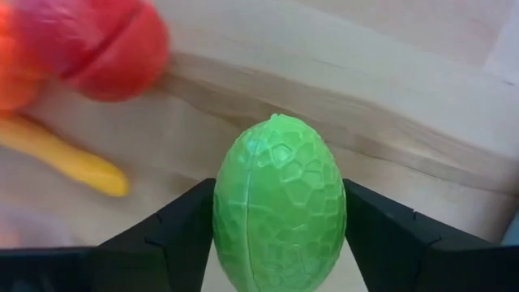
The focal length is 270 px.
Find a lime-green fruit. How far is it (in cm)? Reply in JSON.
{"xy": [280, 217], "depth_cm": 7.7}
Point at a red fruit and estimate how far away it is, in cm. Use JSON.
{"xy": [98, 40], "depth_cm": 7.6}
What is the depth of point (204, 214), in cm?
8.4
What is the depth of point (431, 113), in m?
0.120
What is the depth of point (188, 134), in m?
0.121
